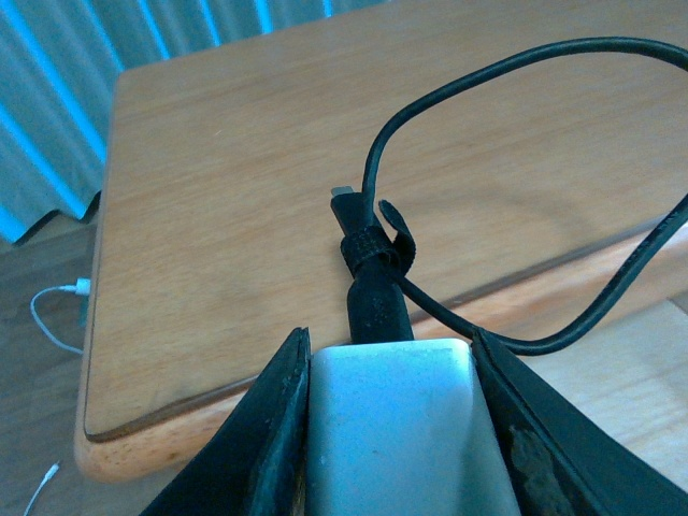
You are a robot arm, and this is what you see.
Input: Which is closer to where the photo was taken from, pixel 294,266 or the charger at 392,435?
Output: The charger at 392,435
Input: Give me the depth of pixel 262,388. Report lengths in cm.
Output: Around 8.0 centimeters
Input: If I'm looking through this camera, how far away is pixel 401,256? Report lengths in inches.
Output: Around 5.1 inches
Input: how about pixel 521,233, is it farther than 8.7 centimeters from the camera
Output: Yes
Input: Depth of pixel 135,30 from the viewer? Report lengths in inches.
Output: Around 38.0 inches
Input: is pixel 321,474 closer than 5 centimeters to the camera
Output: No
